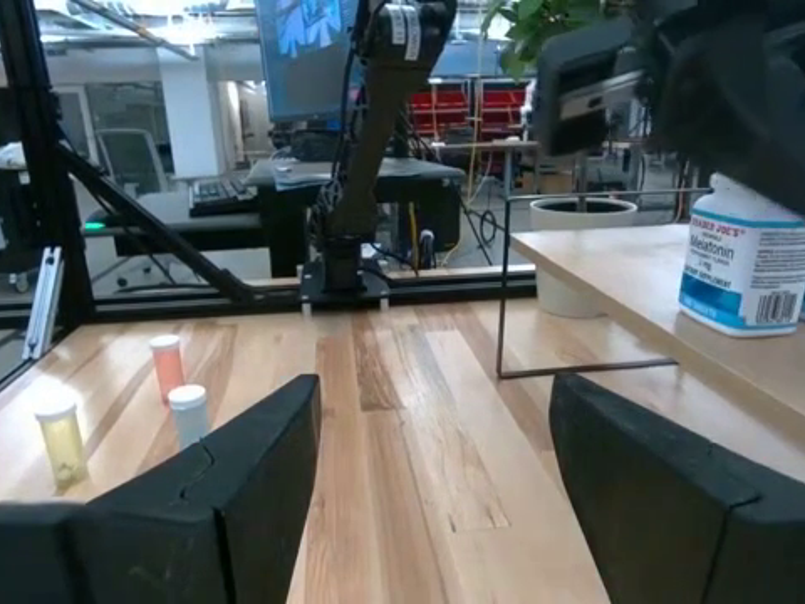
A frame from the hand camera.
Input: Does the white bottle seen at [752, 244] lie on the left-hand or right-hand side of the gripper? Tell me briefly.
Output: Should be right.
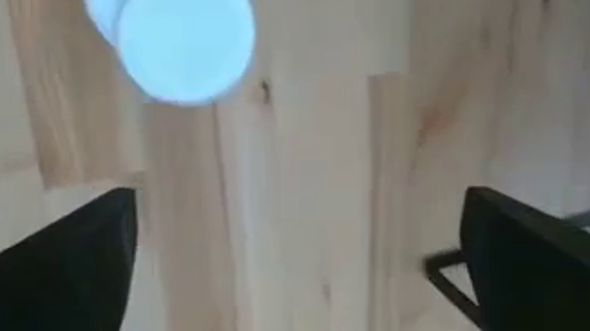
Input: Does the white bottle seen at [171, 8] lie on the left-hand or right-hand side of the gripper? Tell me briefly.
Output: Should be left.
